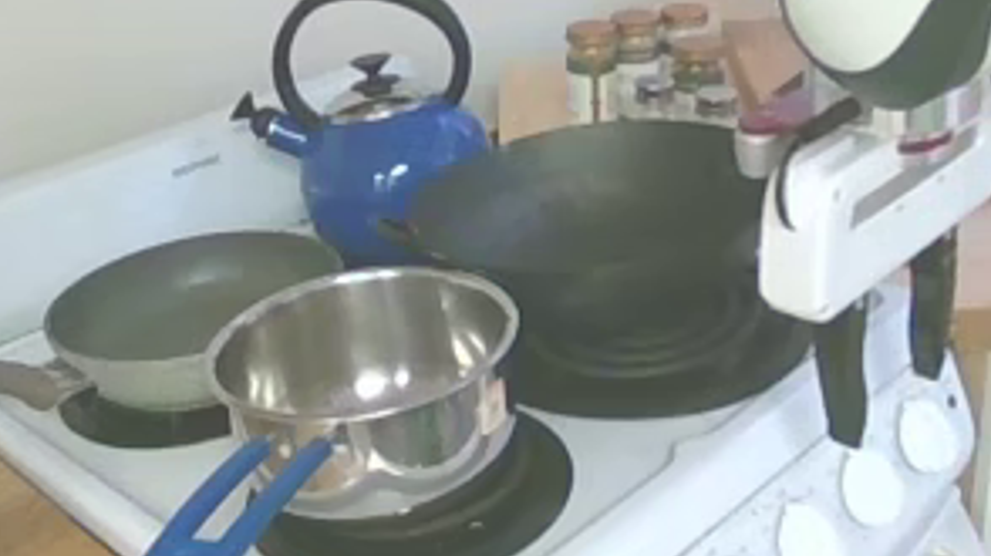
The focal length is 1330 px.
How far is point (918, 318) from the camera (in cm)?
75.6
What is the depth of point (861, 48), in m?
0.51
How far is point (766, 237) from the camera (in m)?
0.64
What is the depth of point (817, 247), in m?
0.62
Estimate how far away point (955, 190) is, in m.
0.71
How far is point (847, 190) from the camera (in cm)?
62.6
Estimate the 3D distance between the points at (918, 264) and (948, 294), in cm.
2.4
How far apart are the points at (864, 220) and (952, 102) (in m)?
0.07
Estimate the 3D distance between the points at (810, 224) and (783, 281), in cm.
3.4
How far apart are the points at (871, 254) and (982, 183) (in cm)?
12.0
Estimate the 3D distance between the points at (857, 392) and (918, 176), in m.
0.12
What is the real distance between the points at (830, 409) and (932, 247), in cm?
11.0
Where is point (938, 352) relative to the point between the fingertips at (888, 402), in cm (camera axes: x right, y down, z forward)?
3.3, -2.6, 1.3
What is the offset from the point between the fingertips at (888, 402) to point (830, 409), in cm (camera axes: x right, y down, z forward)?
-4.1, -0.3, -3.5
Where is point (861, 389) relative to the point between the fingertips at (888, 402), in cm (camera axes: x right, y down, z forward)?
-2.9, -1.6, -5.0
